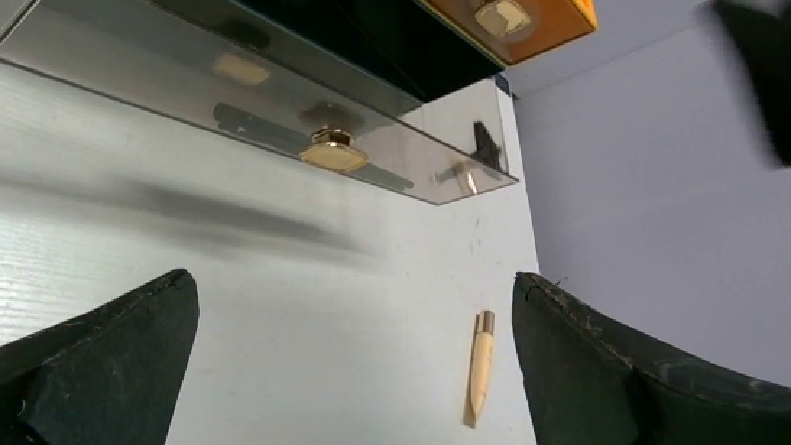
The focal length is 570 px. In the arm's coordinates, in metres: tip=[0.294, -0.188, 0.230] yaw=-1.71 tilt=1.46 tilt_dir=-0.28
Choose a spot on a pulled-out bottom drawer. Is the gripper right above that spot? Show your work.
Pulled-out bottom drawer: at (232, 85)
Spot straight below the gripper: (5, 388)
Gap right in the image ≈ 0.008 m
Gap up in the image ≈ 0.120 m
Image right, in the arm's axes = (cos(yaw), sin(yaw)) = (cos(-1.71), sin(-1.71)) = (-0.139, -0.990)
Image up, in the arm's axes = (-sin(yaw), cos(yaw)) = (0.990, -0.139)
Move = gap right · image right + gap up · image up = 0.008 · (-0.139, -0.990) + 0.120 · (0.990, -0.139) = (0.118, -0.025) m
Goal = tip + move = (0.294, -0.188) + (0.118, -0.025) = (0.412, -0.213) m
Distance to move = √(0.118² + (-0.025)²) = 0.121 m
Lined up (within 0.02 m)? 0.121 ≥ 0.02, so no
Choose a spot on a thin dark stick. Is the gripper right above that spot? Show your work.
Thin dark stick: at (250, 122)
Spot straight below the gripper: (5, 388)
Gap right in the image ≈ 0.038 m
Gap up in the image ≈ 0.128 m
Image right, in the arm's axes = (cos(yaw), sin(yaw)) = (cos(-1.71), sin(-1.71)) = (-0.139, -0.990)
Image up, in the arm's axes = (-sin(yaw), cos(yaw)) = (0.990, -0.139)
Move = gap right · image right + gap up · image up = 0.038 · (-0.139, -0.990) + 0.128 · (0.990, -0.139) = (0.121, -0.055) m
Goal = tip + move = (0.294, -0.188) + (0.121, -0.055) = (0.415, -0.243) m
Distance to move = √(0.121² + (-0.055)²) = 0.133 m
Lined up (within 0.02 m)? 0.133 ≥ 0.02, so no
